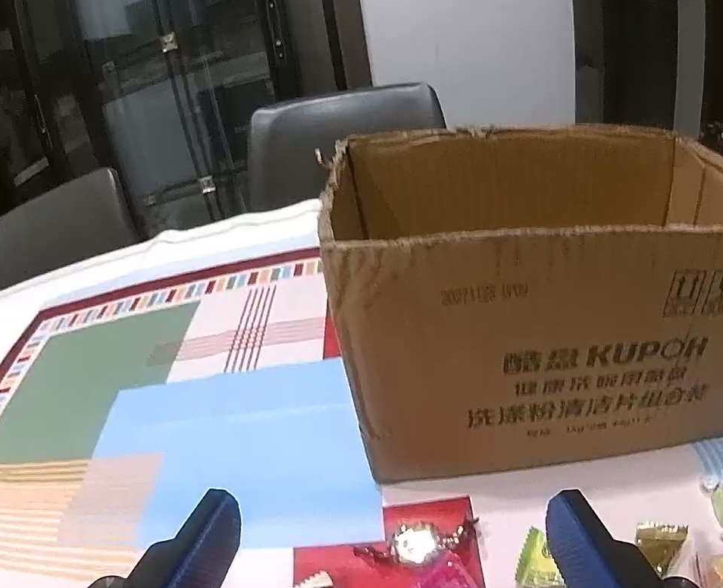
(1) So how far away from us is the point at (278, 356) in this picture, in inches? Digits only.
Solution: 14.2
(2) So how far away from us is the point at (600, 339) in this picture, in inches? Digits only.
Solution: 7.0
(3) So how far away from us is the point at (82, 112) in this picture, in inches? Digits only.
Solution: 50.9
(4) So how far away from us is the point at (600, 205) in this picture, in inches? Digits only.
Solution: 11.5
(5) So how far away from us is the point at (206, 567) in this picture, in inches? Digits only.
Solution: 3.3
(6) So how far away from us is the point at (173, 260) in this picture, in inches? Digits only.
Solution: 22.4
